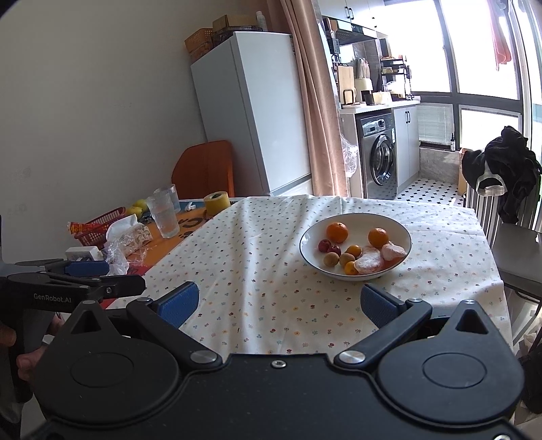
1. For point [125, 272] and point [222, 104], whose distance to the camera is larger?
point [222, 104]
2. For point [481, 133] and point [216, 205], whose distance to the camera is larger?
point [481, 133]
3. For point [237, 74] and point [286, 311], whose distance to the camera is larger?
point [237, 74]
4. How much distance lies between point [286, 311] and point [216, 205], point to point? Measure in mm. A rough figure will do. Just the number.
490
5. What's the distance from my viewpoint to point [120, 137]? Measure in mm. A rough figure will do. Just the number.
1203
6. Report the point-to-point distance between point [120, 137] and point [222, 104]. Measure in mm. A rough figure will do. Just the number.
635
7. Now find how far point [237, 74] is from point [481, 133]. Measure in mm. A rough figure will do. Just the number.
2568
